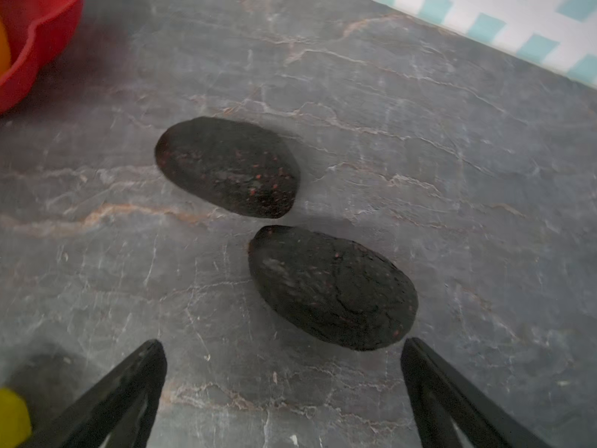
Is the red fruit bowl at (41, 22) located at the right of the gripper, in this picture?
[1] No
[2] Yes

[1]

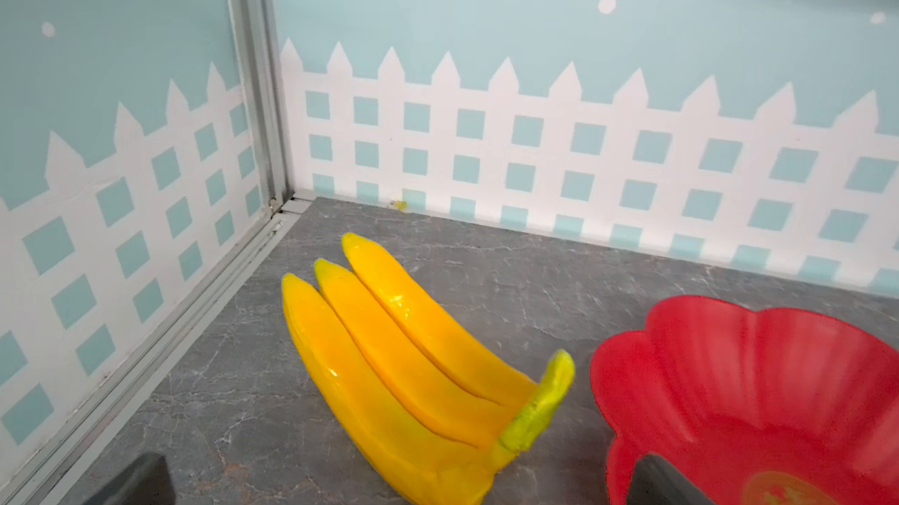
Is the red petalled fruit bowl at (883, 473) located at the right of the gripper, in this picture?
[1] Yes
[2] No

[1]

